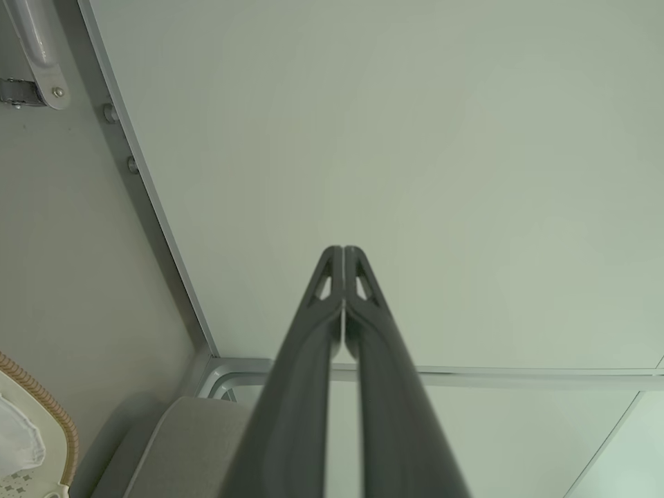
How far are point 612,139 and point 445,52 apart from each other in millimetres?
297

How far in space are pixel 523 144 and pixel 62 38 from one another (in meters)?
0.78

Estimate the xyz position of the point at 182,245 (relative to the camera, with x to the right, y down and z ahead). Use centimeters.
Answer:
(-32.2, -0.9, 73.6)

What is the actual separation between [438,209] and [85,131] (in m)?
0.66

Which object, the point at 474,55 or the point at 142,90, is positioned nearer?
the point at 474,55

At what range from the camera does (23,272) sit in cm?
48.6

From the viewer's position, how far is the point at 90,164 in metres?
0.60

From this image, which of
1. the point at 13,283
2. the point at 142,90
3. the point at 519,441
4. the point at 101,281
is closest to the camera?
the point at 13,283

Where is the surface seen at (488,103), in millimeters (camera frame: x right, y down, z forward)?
(241, -224, 507)

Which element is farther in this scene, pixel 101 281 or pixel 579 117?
pixel 101 281

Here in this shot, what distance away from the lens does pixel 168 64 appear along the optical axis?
527mm

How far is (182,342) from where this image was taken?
92.1cm

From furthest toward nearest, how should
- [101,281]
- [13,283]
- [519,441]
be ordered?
1. [519,441]
2. [101,281]
3. [13,283]

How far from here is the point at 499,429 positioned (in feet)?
3.33

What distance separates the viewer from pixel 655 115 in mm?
478

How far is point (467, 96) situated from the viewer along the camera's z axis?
50.6 centimetres

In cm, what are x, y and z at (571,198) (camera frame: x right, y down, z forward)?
(41.6, -8.8, 57.3)

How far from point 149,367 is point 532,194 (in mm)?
873

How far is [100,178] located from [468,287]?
767mm

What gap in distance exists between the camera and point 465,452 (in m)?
1.08

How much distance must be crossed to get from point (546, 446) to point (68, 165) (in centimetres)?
143.0

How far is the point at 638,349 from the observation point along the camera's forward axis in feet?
2.51

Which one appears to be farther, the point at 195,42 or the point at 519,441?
the point at 519,441
